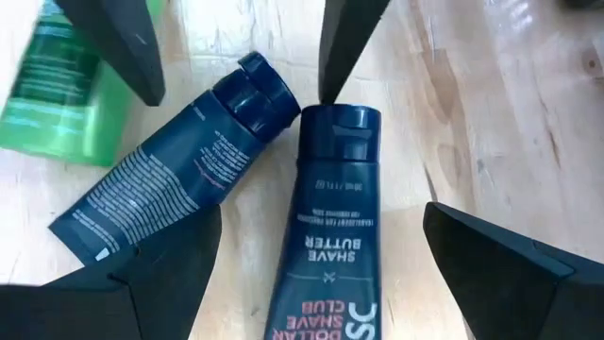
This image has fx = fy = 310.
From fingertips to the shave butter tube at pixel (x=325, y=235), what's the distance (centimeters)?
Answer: 1 centimeter
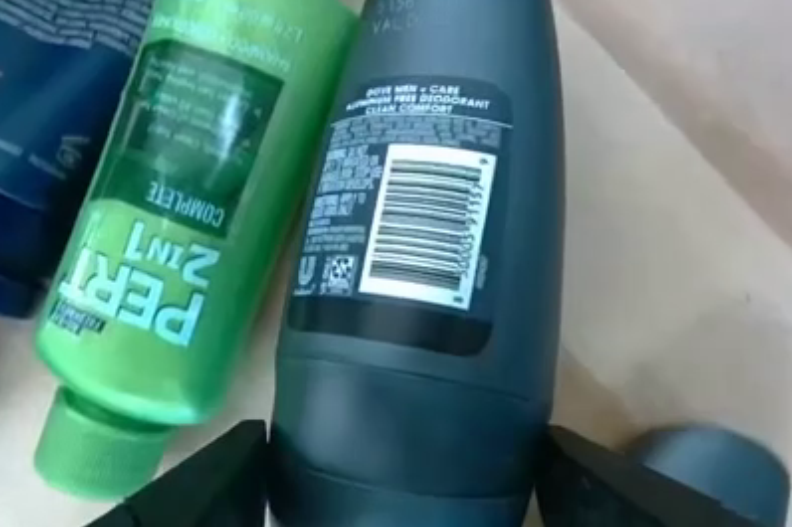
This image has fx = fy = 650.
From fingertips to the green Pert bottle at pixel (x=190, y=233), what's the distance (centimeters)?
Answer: 5 centimeters
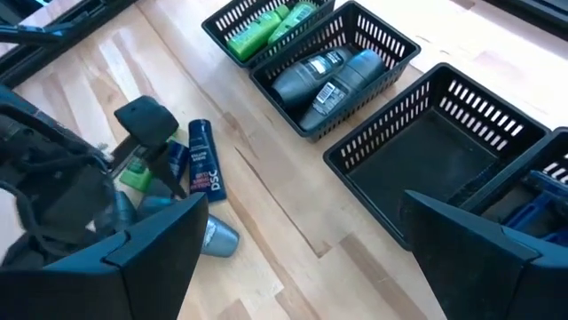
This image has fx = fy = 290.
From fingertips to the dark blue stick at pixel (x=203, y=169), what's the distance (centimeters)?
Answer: 26 centimeters
